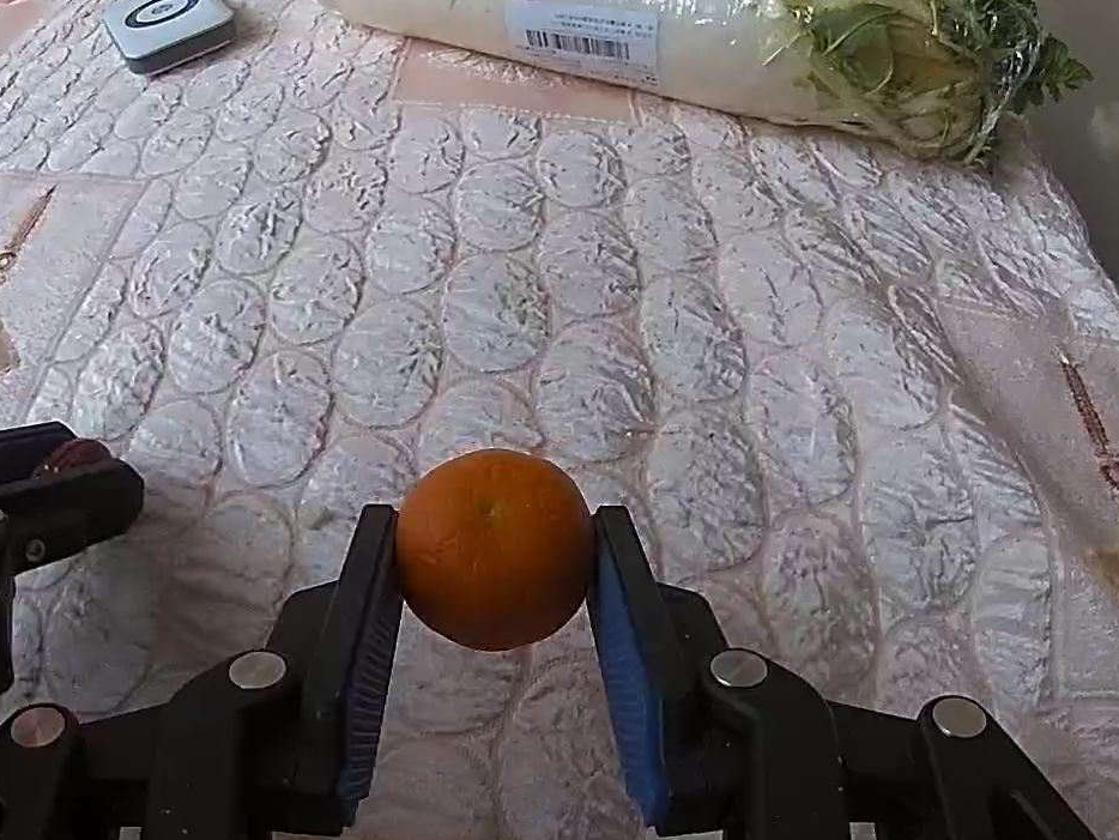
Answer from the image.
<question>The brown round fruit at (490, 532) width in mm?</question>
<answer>~30 mm</answer>
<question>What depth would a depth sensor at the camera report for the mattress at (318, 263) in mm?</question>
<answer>~228 mm</answer>
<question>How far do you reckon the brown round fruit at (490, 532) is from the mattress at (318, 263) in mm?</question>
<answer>~145 mm</answer>
